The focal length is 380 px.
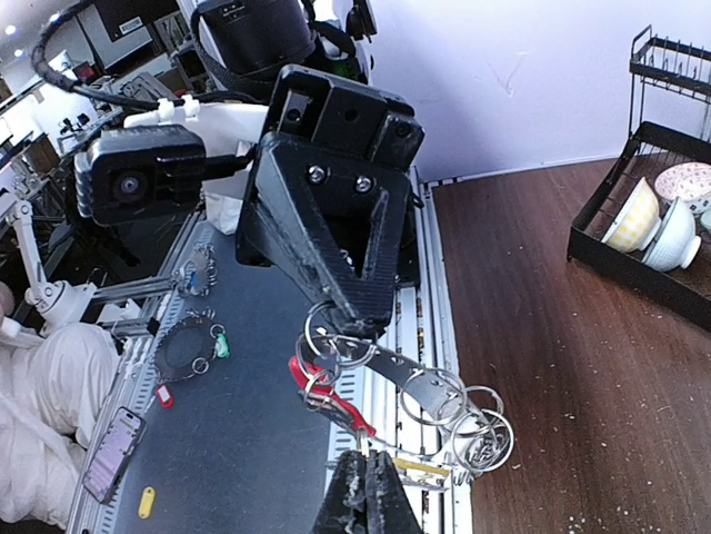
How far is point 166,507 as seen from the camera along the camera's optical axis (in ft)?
1.289

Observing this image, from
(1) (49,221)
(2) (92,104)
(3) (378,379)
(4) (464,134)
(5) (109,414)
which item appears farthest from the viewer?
(2) (92,104)

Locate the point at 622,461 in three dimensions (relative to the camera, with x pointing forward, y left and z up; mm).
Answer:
(298, -280, -211)

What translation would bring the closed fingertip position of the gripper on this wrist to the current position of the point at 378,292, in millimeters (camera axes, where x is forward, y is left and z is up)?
(35, -4, 45)

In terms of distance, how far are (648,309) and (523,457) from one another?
0.860 feet

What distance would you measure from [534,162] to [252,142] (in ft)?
2.325

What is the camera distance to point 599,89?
0.583 metres

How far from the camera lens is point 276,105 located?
0.153 meters

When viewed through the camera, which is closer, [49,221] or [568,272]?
[568,272]

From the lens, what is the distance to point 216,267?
0.716 metres

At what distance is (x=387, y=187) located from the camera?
16.1 centimetres

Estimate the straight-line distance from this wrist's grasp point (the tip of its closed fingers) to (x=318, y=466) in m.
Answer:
0.361

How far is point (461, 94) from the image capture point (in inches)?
25.27

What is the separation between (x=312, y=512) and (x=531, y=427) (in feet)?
0.861

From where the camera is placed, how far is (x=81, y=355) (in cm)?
52.3

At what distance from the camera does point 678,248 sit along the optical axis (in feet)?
1.175

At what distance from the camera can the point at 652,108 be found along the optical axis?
587 mm

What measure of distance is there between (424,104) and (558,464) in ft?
2.040

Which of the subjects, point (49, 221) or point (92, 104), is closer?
point (49, 221)

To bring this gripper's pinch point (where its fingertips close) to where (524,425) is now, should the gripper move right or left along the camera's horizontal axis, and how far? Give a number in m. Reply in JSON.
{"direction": "right", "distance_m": 0.181}

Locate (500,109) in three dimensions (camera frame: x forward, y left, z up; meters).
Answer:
(0.652, -0.268, 0.296)

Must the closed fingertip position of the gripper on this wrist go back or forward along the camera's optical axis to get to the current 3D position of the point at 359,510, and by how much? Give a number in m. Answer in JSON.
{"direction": "back", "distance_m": 0.023}

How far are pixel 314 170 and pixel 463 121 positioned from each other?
0.623m

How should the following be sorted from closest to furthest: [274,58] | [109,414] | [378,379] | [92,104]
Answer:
[274,58] → [378,379] → [109,414] → [92,104]

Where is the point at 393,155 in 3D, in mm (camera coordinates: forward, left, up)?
(166, -15, 49)

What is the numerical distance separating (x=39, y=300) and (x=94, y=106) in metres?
3.685
